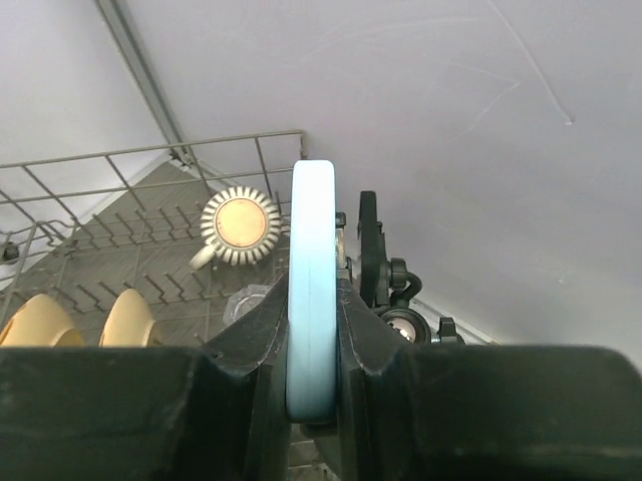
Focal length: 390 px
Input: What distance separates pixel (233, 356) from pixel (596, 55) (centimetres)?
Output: approx. 28.9 centimetres
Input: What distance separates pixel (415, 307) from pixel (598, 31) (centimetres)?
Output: approx. 40.5 centimetres
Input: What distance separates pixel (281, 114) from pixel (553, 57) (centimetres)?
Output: approx. 31.6 centimetres
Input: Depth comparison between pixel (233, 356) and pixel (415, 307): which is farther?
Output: pixel (415, 307)
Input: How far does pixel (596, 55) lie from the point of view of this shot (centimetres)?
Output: approx. 24.4 centimetres
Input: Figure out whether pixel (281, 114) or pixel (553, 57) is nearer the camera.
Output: pixel (553, 57)
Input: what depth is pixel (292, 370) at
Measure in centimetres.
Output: approx. 9.5 centimetres
